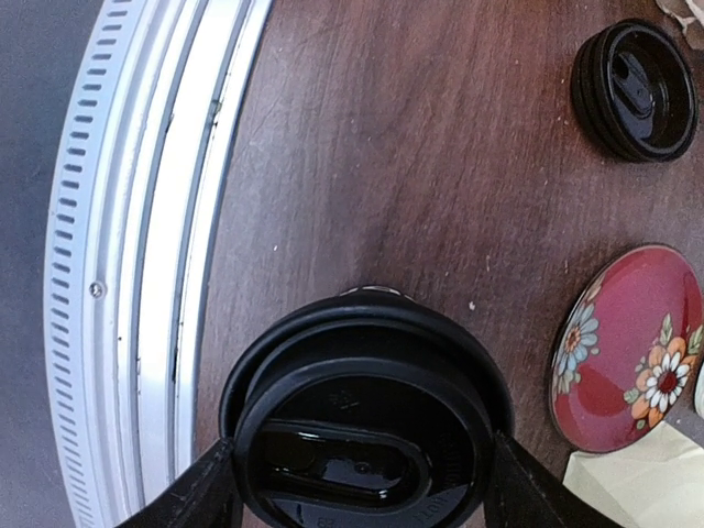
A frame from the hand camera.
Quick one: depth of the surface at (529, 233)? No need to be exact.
8in

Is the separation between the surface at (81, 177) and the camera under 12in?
yep

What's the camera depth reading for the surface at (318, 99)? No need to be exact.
8in

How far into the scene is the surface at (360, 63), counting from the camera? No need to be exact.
8in

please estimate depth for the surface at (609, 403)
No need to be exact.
9in

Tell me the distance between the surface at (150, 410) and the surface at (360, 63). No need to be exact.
10in

